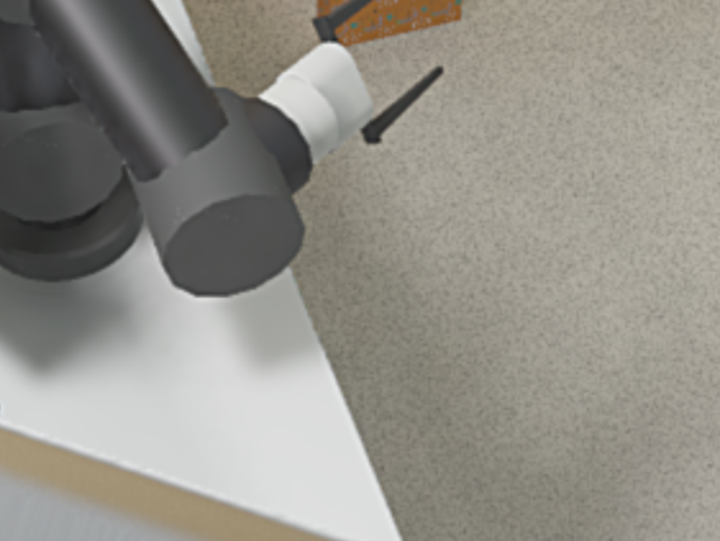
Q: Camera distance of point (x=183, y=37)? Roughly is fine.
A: 1.47 m
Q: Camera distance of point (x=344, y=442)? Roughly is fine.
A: 1.17 m
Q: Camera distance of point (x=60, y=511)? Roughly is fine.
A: 0.24 m
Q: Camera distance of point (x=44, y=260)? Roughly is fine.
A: 1.24 m
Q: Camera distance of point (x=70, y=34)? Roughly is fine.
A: 1.05 m
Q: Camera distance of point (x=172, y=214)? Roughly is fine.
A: 1.06 m
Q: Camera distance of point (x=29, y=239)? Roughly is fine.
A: 1.25 m
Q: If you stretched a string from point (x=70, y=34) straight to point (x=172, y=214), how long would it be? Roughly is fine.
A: 0.14 m
